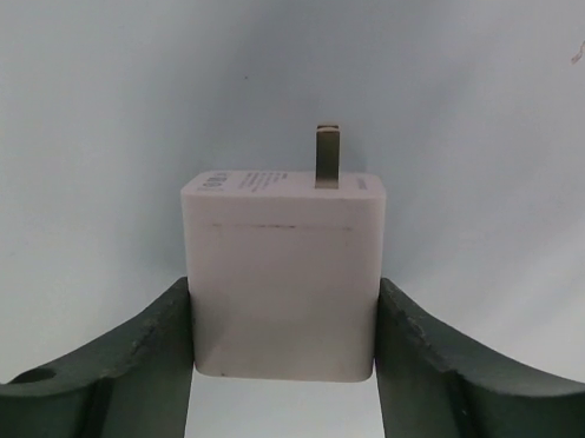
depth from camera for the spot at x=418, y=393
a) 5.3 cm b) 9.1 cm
b

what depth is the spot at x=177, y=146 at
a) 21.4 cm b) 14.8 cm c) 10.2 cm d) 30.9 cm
b

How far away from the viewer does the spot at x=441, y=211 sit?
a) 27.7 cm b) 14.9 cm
b

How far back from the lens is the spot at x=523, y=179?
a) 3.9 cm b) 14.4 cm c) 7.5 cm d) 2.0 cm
b

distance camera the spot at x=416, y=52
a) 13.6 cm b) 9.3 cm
a

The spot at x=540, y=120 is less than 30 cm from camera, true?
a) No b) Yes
b

